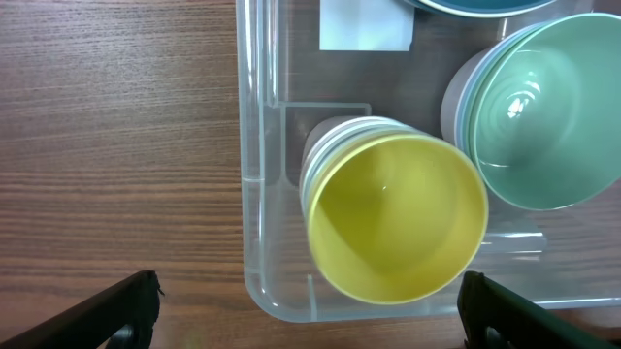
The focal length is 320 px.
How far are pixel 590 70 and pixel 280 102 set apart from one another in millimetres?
216

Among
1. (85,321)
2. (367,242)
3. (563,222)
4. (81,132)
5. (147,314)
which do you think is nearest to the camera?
(85,321)

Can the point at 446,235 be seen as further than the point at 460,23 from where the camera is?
No

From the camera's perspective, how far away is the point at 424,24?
0.24 metres

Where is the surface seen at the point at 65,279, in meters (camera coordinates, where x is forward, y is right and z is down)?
(0.283, -0.224, 0.095)

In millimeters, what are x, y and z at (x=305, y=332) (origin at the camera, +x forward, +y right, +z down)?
(323, -7, 161)

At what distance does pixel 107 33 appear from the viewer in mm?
226

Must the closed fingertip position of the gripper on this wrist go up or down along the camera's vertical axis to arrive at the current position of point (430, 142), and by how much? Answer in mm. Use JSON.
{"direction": "up", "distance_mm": 47}

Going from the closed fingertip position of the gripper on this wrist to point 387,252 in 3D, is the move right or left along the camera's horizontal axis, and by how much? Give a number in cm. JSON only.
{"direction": "right", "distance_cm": 4.1}

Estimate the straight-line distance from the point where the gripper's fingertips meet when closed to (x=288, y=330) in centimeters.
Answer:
25.8

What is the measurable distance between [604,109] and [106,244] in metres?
0.40

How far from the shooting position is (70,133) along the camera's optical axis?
0.24 meters

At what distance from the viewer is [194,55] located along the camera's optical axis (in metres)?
0.23

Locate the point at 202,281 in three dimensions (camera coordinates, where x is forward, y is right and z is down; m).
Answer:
(0.295, -0.103, 0.100)

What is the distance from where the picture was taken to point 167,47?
23.2cm

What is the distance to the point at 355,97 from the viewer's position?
25.2 cm

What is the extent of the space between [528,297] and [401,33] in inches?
11.84

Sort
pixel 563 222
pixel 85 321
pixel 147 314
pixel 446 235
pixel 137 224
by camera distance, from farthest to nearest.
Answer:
pixel 563 222, pixel 137 224, pixel 446 235, pixel 147 314, pixel 85 321

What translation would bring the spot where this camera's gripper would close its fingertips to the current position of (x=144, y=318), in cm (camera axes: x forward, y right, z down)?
(-0.8, -4.6, 0.6)

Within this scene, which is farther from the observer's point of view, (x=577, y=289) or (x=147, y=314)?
(x=577, y=289)

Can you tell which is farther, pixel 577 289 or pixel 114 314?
pixel 577 289

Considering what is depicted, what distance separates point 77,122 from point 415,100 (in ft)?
0.88

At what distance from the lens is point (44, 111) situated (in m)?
0.24

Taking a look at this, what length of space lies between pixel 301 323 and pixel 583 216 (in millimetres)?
298

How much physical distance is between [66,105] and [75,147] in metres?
0.03

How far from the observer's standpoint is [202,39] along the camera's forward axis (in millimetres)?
232

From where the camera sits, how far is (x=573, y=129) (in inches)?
9.07
